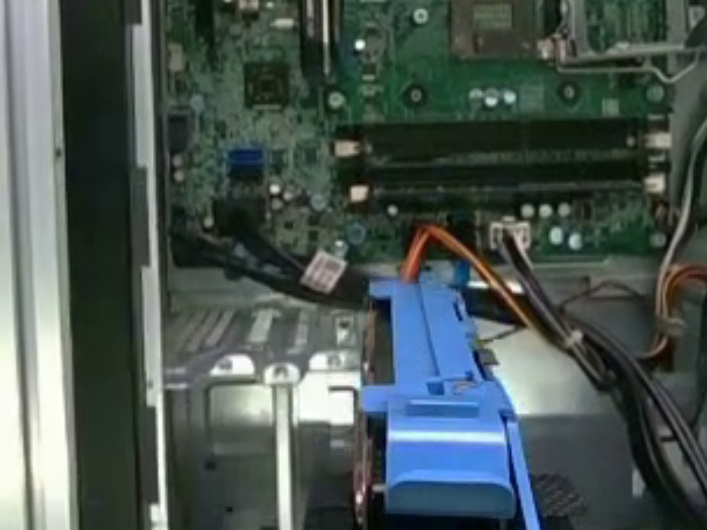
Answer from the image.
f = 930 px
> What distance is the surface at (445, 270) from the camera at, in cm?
Depth: 41.3 cm.
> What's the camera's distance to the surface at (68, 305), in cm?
Its depth is about 29.0 cm.
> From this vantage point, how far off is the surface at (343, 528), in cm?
About 14.2 cm from the camera.
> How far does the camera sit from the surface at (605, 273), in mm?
Maybe 459 mm.
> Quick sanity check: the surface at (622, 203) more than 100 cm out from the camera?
No.
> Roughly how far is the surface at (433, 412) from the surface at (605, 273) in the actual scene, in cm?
Best guess: 32.7 cm.
